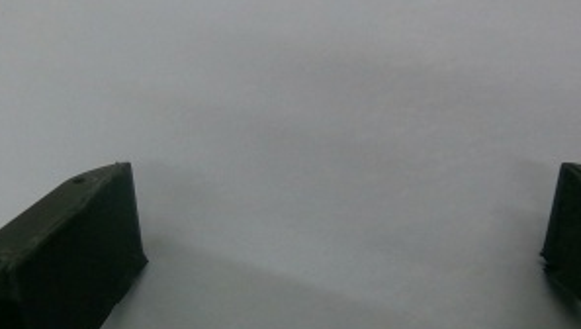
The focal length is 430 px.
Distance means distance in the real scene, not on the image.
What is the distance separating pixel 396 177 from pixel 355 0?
64 millimetres

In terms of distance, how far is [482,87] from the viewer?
128 mm

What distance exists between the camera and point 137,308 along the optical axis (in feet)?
0.374

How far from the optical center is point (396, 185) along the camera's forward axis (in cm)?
12.1

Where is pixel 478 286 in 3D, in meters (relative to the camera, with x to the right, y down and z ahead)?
(0.049, 0.032, 0.111)

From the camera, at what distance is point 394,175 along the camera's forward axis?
122mm

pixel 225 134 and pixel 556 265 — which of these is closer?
pixel 556 265

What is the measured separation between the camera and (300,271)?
0.116 meters

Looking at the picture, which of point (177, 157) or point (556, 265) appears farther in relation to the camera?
point (177, 157)

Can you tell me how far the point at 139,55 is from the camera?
0.465ft

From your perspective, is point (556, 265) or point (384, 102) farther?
point (384, 102)

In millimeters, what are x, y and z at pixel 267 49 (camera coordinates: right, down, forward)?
(-8, -38, 139)

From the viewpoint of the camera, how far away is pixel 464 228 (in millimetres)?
115

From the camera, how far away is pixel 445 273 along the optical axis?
112 millimetres

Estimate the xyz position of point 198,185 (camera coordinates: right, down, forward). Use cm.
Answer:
(-2.7, 0.6, 12.6)

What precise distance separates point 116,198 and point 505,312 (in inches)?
3.85

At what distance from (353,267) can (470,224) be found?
0.035 m

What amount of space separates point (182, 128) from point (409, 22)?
0.081 meters

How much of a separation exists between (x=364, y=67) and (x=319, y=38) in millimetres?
18

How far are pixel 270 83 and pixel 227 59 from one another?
17 mm

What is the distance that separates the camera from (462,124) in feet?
0.409
